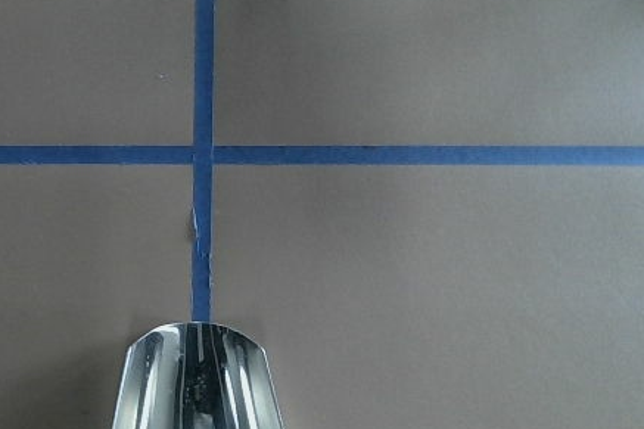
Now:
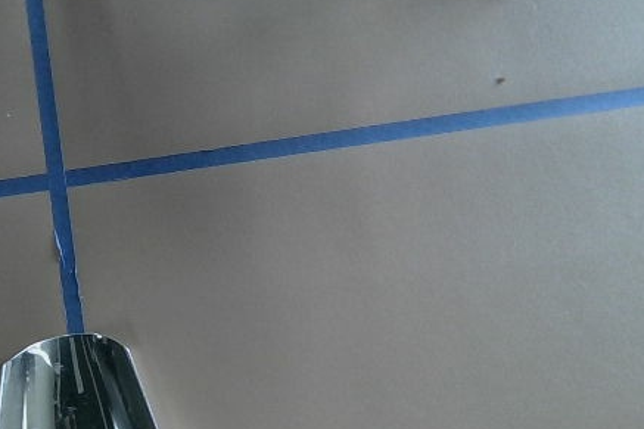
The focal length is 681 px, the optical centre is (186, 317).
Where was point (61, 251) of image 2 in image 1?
[197, 231]
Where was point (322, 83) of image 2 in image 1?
[503, 92]
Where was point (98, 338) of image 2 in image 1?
[228, 330]
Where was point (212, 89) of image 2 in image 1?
[385, 80]
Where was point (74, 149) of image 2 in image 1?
[226, 124]
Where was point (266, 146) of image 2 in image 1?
[432, 151]
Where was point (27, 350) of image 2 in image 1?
[151, 332]
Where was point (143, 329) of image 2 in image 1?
[272, 327]
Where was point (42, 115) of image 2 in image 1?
[196, 82]
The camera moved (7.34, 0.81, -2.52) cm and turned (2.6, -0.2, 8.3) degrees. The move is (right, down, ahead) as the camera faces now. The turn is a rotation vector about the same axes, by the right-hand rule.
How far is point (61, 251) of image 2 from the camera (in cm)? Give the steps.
In image 1: (197, 231)
Lens distortion: small
With the camera's turn undone = (197, 231) rotated by (-2.6, 0.2, -8.3) degrees = (189, 261)
Parallax in x = 189 − 61 = 128 px
Pixels from centre = 189 − 186 = 3 px
Depth = (focal length × move right − pixels from centre × move ahead) ÷ parallax = (681 × 7.34 − 3 × (-2.52)) ÷ 128 = (4998.54 − (-7.56)) ÷ 128 = 5006.1 ÷ 128 = 39.1 cm
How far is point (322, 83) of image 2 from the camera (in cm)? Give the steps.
In image 1: (503, 92)
Lens distortion: small
With the camera's turn undone = (503, 92) rotated by (-2.6, 0.2, -8.3) degrees = (468, 83)
Parallax in x = 468 − 322 = 146 px
Pixels from centre = 468 − 186 = 282 px
Depth = (focal length × move right − pixels from centre × move ahead) ÷ parallax = (681 × 7.34 − 282 × (-2.52)) ÷ 146 = (4998.54 − (-710.64)) ÷ 146 = 5709.18 ÷ 146 = 39.1 cm
